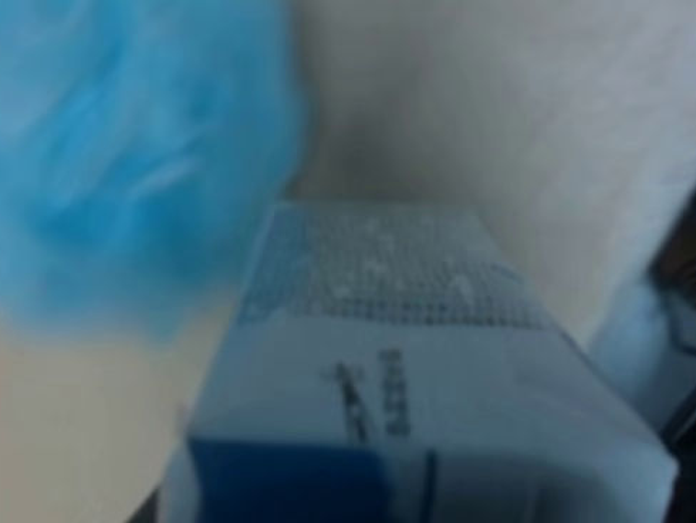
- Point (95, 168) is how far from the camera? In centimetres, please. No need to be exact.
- The depth is 27 cm.
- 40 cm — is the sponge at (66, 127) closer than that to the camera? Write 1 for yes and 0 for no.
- 1
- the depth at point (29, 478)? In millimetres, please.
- Estimated at 290 mm.
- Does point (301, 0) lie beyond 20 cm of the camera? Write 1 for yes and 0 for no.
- 1
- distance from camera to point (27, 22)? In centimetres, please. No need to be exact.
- Estimated at 26 cm.
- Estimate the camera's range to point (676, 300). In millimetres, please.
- I'd estimate 573 mm.
